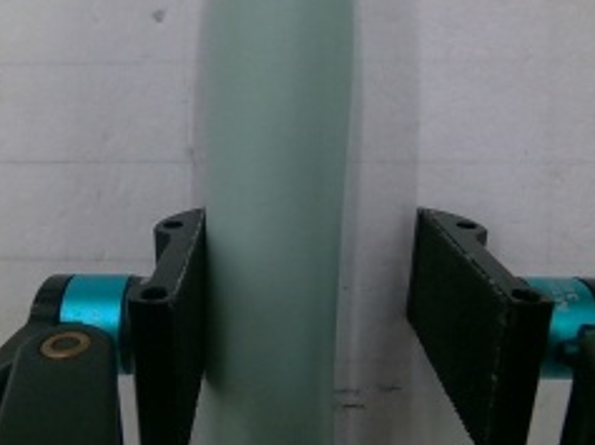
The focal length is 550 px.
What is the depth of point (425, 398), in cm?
11.1
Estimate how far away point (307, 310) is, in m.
0.079
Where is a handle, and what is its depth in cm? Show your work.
Position in the image: (274, 114)
Endpoints: (207, 226), (340, 226)
Span in the image = 340 - 207 = 133 px
True span ≈ 2.0 cm
Distance = focal length · true span / span in the image = 550 · 2.0 / 133 = 8.3 cm
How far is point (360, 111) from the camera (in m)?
0.108
